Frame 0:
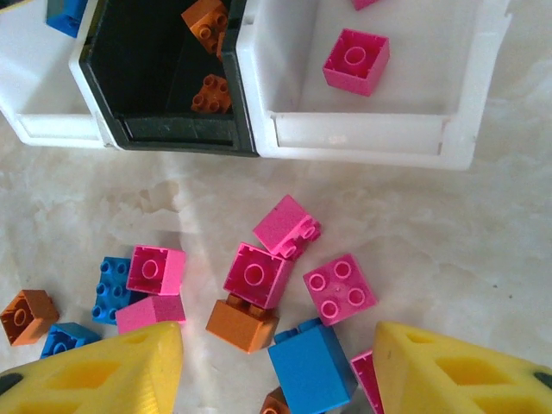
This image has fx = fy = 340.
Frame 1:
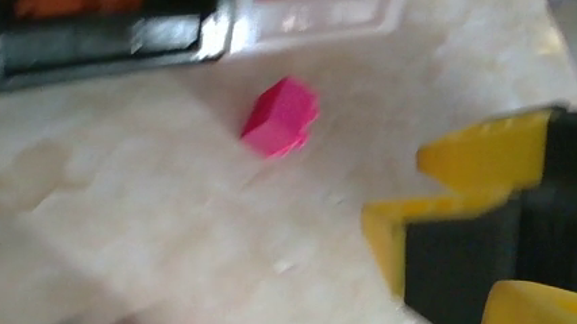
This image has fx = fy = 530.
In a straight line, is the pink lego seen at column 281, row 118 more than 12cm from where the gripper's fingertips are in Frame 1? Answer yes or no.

yes

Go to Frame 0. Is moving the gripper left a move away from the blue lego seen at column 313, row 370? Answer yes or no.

yes

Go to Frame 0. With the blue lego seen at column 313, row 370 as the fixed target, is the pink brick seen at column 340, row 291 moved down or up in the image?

down

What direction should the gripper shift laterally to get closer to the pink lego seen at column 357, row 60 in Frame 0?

right

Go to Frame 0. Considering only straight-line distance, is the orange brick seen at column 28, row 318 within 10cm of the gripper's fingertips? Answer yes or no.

no

